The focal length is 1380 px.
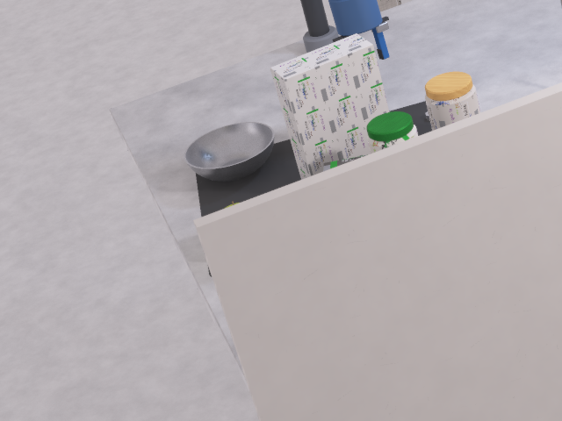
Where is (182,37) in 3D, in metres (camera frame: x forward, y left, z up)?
(5.335, 0.381, 0.669)

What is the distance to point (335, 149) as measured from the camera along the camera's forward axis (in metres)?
2.188

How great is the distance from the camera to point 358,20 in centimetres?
228.4

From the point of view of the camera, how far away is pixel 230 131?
240.6 cm

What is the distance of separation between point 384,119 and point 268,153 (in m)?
0.296

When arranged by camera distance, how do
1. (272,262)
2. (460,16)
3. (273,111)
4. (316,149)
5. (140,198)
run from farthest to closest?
(140,198) → (460,16) → (273,111) → (316,149) → (272,262)

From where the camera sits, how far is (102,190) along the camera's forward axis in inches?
171.51

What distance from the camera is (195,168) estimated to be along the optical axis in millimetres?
2300

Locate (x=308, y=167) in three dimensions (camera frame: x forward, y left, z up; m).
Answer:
(2.183, -0.044, 0.067)

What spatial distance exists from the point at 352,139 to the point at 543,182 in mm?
564

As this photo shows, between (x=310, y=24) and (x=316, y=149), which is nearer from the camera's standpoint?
(x=316, y=149)

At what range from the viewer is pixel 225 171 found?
2276 millimetres

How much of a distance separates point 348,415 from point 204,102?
41.25 inches

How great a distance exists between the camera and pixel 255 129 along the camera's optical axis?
238.9 cm

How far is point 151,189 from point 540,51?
0.733 metres

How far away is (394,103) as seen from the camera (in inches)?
95.62

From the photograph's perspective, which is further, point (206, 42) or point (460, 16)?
point (206, 42)
